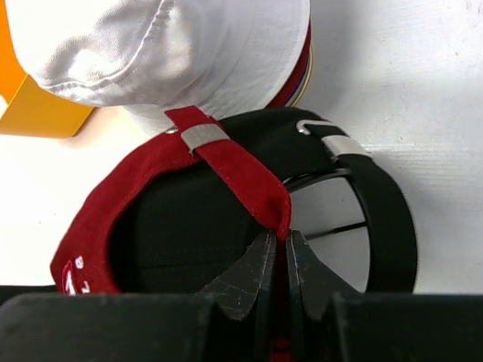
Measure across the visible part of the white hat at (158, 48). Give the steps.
Real size ~ 20.5 cm
Edges: (15, 48), (301, 48)
Size in the image = 301 - 15 = 286 px
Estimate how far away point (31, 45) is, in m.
0.231
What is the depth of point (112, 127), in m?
0.535
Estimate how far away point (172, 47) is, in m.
0.227
